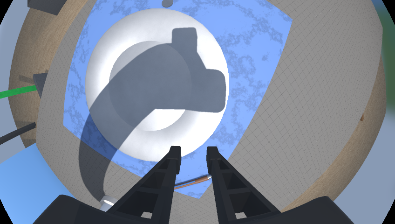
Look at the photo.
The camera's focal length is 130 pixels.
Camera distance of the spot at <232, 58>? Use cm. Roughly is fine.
19 cm
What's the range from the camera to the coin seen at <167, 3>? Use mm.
170 mm
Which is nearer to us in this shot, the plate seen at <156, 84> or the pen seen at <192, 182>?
the plate
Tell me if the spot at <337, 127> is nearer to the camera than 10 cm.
no
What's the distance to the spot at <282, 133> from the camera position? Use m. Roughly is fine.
0.23 m
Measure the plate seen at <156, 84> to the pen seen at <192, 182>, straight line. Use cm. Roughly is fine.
19 cm
